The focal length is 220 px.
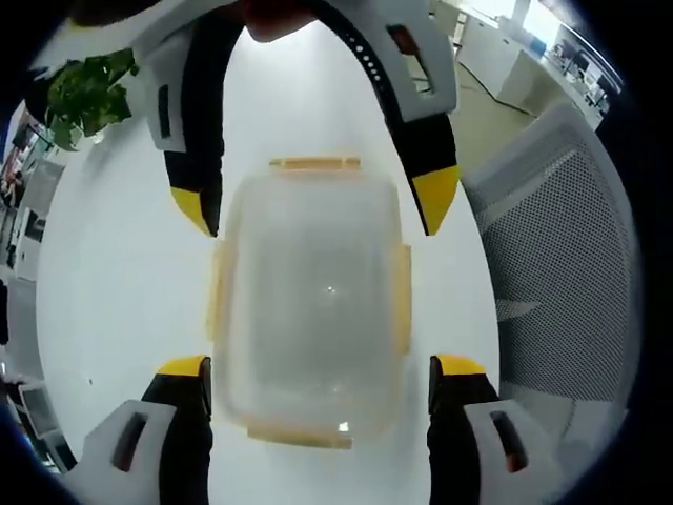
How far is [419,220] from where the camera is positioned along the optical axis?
7.95 inches

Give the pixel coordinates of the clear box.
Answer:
(310,300)

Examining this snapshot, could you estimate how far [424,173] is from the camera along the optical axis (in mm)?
77

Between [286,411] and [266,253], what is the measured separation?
150mm

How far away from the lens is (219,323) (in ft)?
0.608

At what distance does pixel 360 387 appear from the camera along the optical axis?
0.545 ft

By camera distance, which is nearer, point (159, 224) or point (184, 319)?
point (184, 319)

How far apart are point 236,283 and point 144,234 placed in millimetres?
166

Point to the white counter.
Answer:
[116,274]

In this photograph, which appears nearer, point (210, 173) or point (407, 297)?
point (210, 173)

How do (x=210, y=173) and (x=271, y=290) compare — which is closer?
(x=210, y=173)

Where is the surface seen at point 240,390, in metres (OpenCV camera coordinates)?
(-0.084, 0.127, 0.168)

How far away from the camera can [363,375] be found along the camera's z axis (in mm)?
169

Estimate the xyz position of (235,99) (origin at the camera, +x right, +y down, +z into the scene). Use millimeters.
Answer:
(-153, -252, 270)

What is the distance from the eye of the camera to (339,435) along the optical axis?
0.505 ft

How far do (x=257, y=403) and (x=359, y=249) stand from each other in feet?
0.566

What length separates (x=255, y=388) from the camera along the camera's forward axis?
6.63 inches

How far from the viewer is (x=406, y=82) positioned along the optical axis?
0.050 metres

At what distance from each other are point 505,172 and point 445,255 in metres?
0.113
